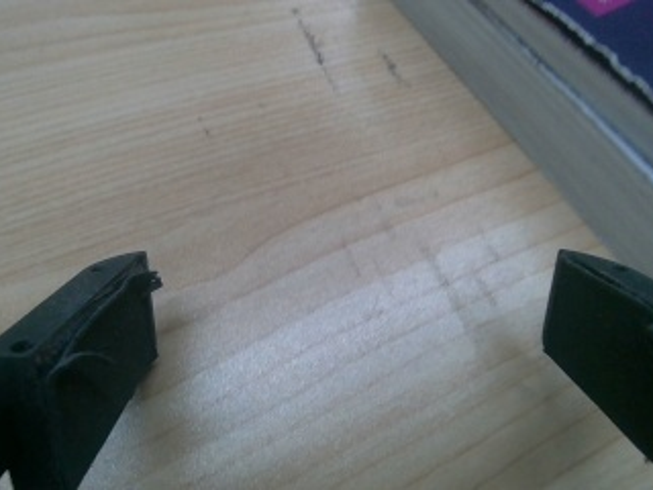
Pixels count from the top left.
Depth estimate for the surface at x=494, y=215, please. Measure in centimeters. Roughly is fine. 12 cm
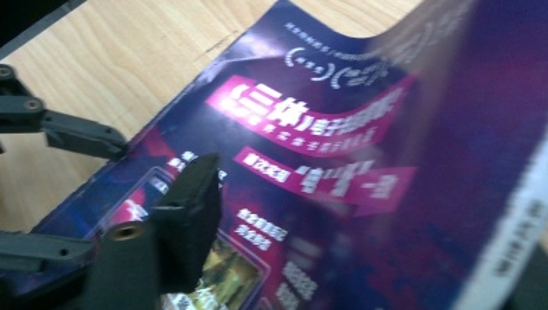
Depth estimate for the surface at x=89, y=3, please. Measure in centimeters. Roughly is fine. 28 cm
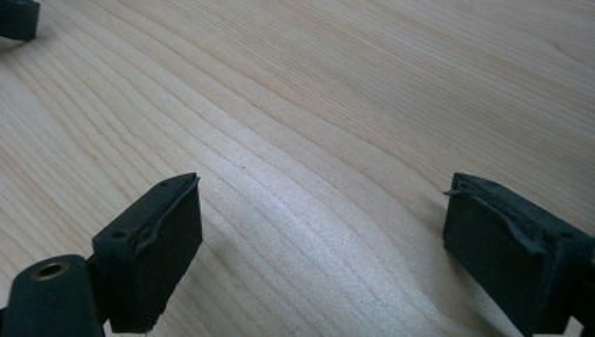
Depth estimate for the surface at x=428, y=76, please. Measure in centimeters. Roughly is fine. 14 cm
